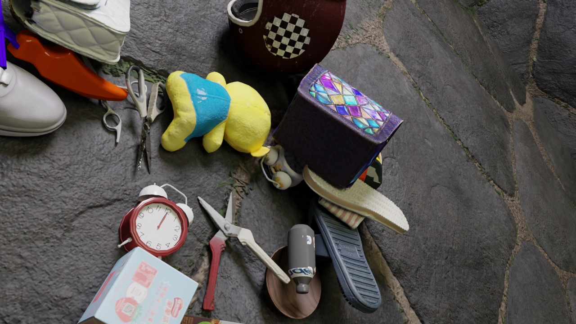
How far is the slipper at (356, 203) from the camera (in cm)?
80.3
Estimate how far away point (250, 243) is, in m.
0.64
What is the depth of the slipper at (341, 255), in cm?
75.0
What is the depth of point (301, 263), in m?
0.66
